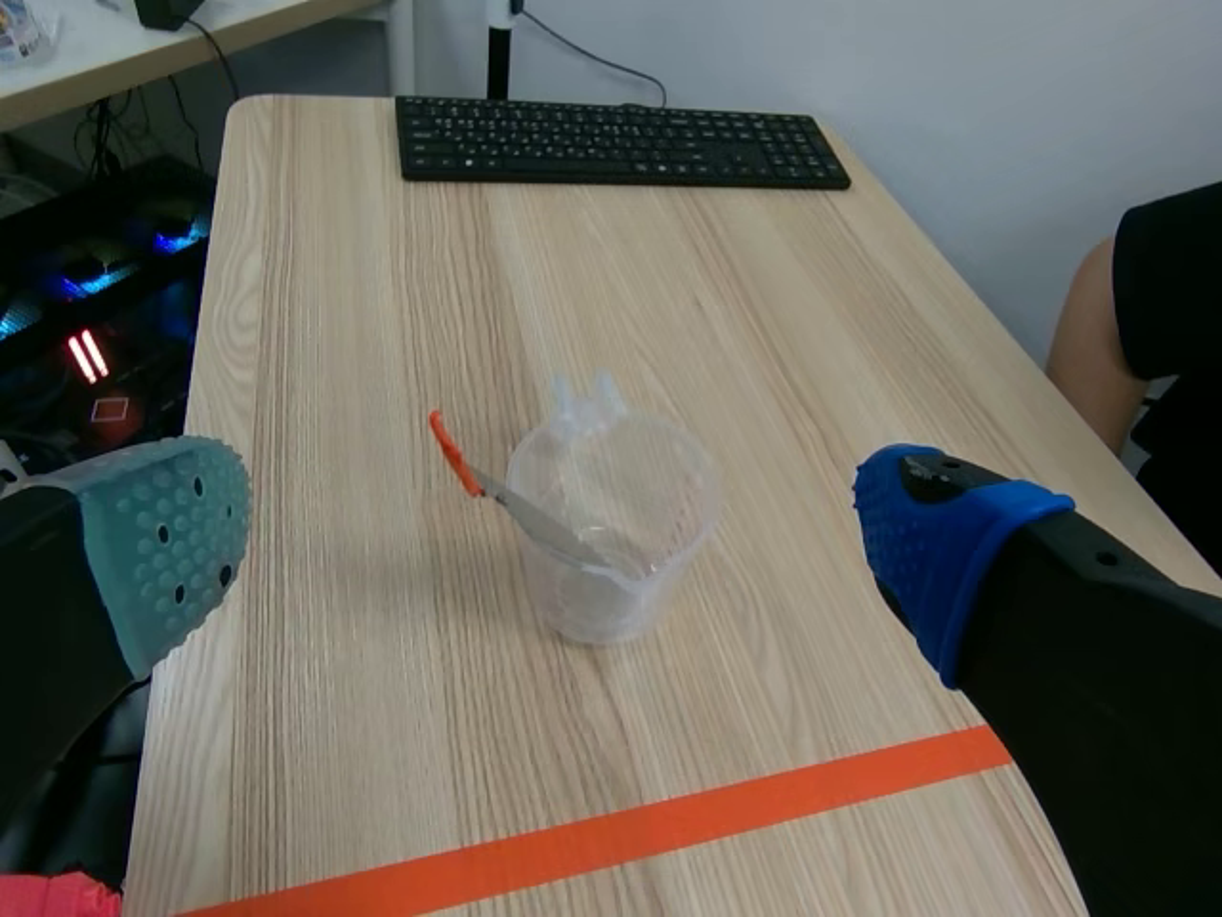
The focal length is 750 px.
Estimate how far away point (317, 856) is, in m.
0.293
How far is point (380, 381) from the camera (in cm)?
46.2
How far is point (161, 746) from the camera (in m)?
0.310
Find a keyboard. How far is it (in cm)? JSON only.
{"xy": [451, 138], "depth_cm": 63.1}
